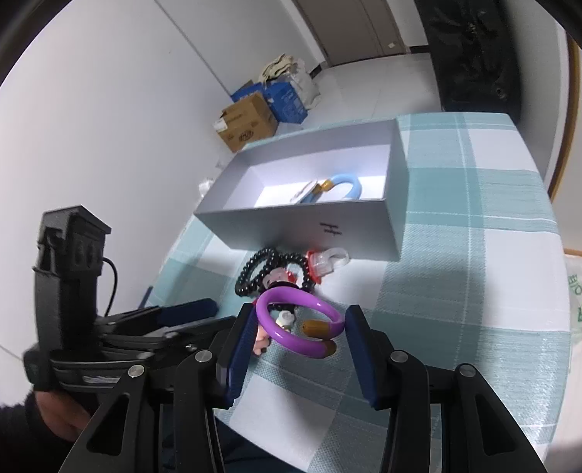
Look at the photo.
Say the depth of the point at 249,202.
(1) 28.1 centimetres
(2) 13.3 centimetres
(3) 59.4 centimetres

1

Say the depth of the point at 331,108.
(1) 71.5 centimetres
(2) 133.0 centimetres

2

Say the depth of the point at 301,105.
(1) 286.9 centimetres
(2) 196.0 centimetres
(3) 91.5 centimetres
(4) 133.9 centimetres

4

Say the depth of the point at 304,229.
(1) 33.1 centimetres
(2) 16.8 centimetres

2

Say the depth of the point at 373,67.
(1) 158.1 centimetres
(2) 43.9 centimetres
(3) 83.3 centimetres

1

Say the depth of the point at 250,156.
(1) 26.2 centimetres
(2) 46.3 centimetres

1

